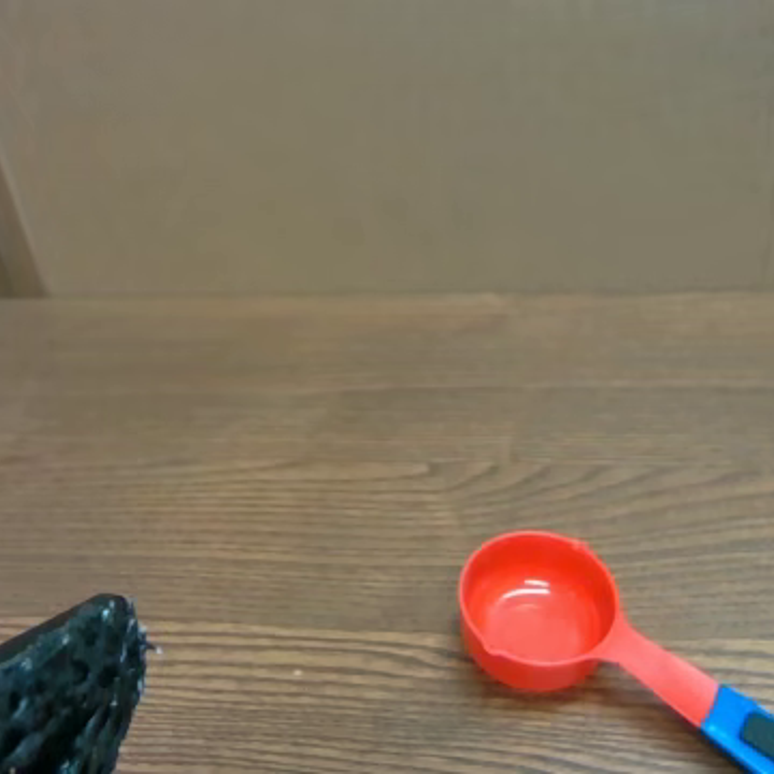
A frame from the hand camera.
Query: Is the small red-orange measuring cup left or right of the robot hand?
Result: right
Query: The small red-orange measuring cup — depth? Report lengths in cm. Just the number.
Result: 28.8
